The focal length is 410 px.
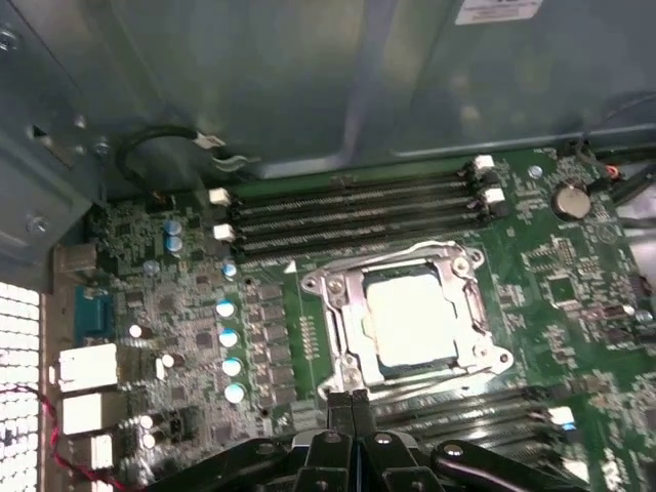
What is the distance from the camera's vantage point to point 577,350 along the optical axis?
8.60 inches

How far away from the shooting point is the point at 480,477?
3.84 inches

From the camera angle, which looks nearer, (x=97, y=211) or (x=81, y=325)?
(x=81, y=325)

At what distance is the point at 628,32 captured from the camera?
0.546 feet

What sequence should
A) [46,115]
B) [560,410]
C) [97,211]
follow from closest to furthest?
[46,115]
[560,410]
[97,211]

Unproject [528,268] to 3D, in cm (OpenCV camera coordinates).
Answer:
(11.5, 1.0, 22.9)

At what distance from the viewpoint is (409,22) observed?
0.464 ft

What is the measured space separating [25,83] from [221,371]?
0.142 metres

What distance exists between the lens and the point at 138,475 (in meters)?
0.186

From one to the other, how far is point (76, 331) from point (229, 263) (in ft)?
0.254

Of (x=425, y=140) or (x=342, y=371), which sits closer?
(x=342, y=371)

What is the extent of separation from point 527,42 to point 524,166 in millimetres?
101

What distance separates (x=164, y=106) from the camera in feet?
0.536

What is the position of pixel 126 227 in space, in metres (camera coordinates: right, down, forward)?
(-0.108, -0.013, 0.219)

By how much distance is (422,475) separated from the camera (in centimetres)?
8.8

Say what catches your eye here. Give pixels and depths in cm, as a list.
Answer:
- cpu cover [343, 309]: 21.0 cm

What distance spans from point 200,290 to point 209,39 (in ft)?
0.402

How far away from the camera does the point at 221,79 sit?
15.6 centimetres
